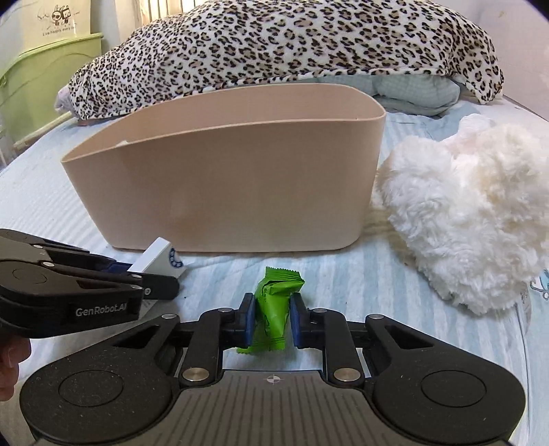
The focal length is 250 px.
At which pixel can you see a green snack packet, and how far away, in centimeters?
(276, 309), 12.6 centimeters

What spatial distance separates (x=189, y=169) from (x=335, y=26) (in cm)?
56.2

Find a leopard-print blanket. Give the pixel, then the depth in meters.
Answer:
(281, 51), 0.495 meters

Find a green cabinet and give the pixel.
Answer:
(38,86)

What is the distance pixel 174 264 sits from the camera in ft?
0.637

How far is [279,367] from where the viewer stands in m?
0.153

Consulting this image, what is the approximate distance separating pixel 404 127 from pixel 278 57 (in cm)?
33.8

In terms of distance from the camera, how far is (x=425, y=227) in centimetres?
15.8

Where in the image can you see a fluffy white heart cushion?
(474, 220)

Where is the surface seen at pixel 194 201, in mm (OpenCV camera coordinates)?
(-57, -29, 180)

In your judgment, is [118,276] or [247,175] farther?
[247,175]

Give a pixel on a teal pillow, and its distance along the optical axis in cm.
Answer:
[412,89], 48.6 cm

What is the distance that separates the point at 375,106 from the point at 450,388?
0.203 metres

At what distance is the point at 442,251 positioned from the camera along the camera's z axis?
154 millimetres

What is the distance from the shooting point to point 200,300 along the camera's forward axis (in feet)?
0.638

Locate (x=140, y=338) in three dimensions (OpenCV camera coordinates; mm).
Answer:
(-47, 35, 78)

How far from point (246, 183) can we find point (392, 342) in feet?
0.431

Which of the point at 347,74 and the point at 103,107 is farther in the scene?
the point at 103,107

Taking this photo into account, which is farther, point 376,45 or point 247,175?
point 376,45

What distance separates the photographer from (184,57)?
537 mm

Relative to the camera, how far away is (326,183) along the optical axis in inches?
6.53

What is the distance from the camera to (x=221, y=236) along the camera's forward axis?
8.08 inches
